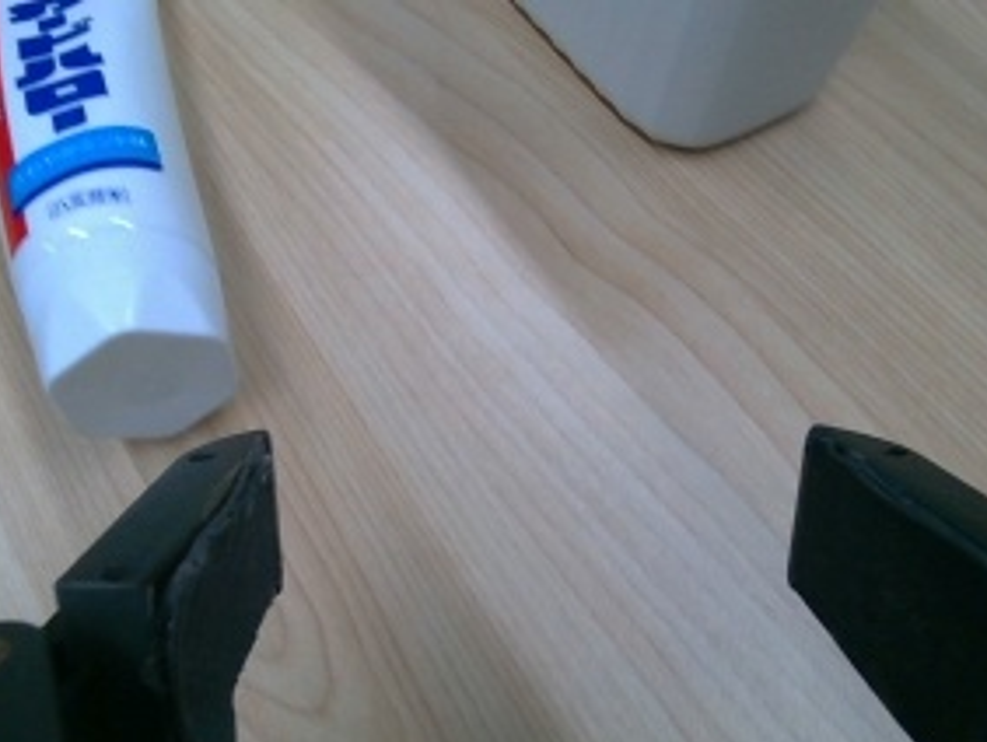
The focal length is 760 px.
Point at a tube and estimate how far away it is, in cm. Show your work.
Pixel: (89, 190)
Edge pixels: (3, 232), (194, 175)
Size in pixels = √((194 − 3)² + (232 − 175)²) = 199 px
Actual size ≈ 4.0 cm
Distance from the camera = focal length × actual size ÷ size in pixels = 760 × 4.0 ÷ 199 = 15.3 cm
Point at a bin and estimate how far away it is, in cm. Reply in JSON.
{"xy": [694, 61], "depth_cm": 18.5}
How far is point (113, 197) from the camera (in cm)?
15.2
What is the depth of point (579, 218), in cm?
20.5
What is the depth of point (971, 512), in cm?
7.3
